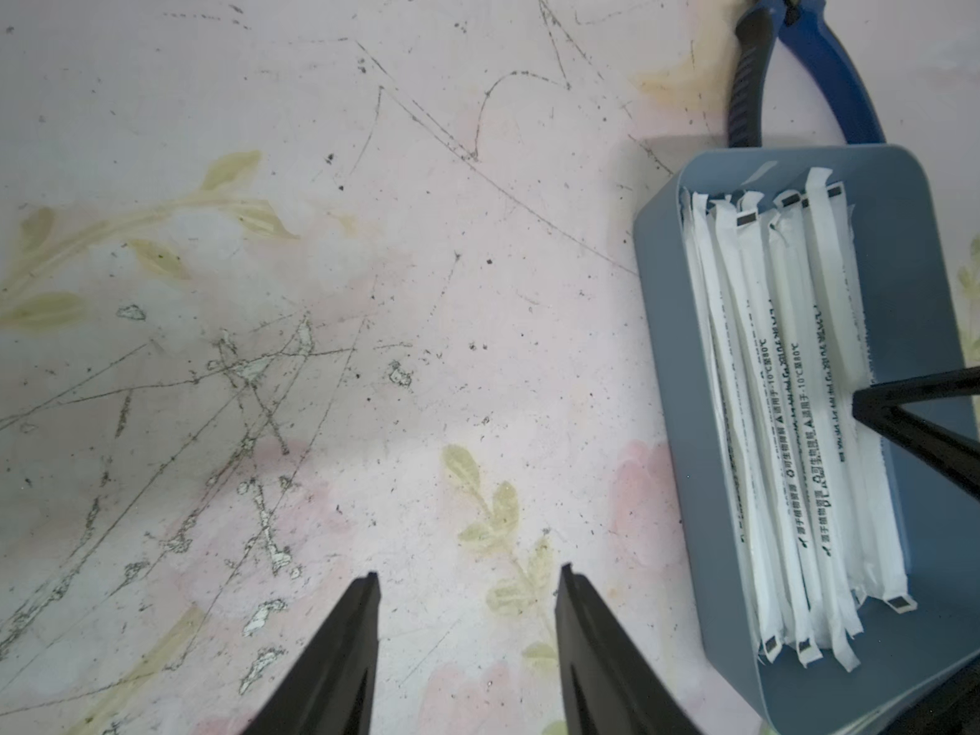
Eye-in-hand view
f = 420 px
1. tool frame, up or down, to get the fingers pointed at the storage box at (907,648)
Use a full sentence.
To aim directly at the storage box at (907,648), the end effector must shift, in its own frame, down.
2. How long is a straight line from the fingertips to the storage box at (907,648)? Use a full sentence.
From the end effector fingertips to the storage box at (907,648) it is 11.5 in.
